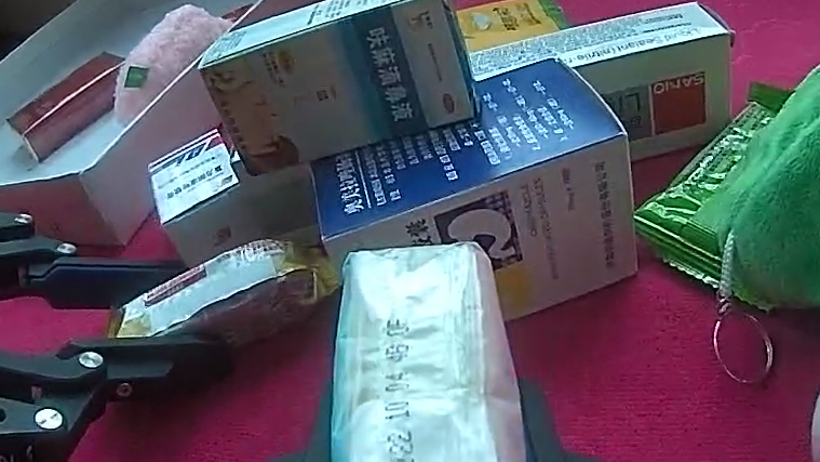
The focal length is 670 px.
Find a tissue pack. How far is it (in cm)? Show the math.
Position in the image: (424, 394)
Opposite edges: (332, 446), (524, 446)
Size in pixels = 524 − 332 = 192 px
True size ≈ 2.6 cm
Depth = focal length × true size / size in pixels = 670 × 2.6 / 192 = 9.1 cm
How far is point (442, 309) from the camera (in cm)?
10.1
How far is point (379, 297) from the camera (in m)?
0.104
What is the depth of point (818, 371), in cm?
14.8
